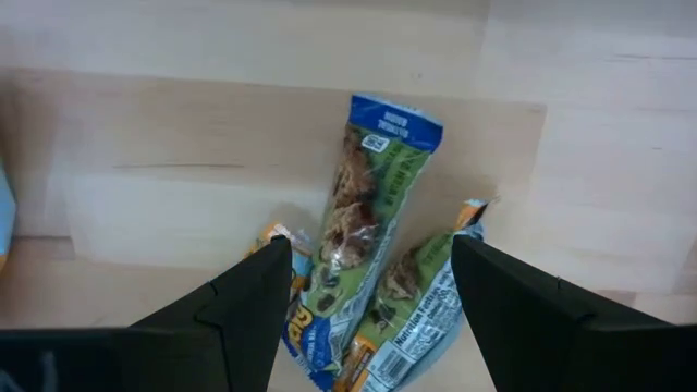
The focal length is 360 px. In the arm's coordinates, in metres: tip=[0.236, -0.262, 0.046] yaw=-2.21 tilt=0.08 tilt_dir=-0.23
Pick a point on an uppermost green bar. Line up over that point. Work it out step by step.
Uppermost green bar: at (369, 218)
Where the gripper would land: (375, 220)
Offset right in the image ≈ -0.002 m
Offset up in the image ≈ 0.001 m
Image right, in the arm's axes = (cos(yaw), sin(yaw)) = (cos(-2.21), sin(-2.21)) = (-0.597, -0.803)
Image up, in the arm's axes = (-sin(yaw), cos(yaw)) = (0.803, -0.597)
Move = offset right × image right + offset up × image up = -0.002 × (-0.597, -0.803) + 0.001 × (0.803, -0.597) = (0.002, 0.001) m
Goal = tip + move = (0.236, -0.262) + (0.002, 0.001) = (0.238, -0.261) m
Distance to move = √(0.002² + 0.001²) = 0.002 m
Lined up before moving (within 0.02 m)? 0.002 < 0.02, so yes
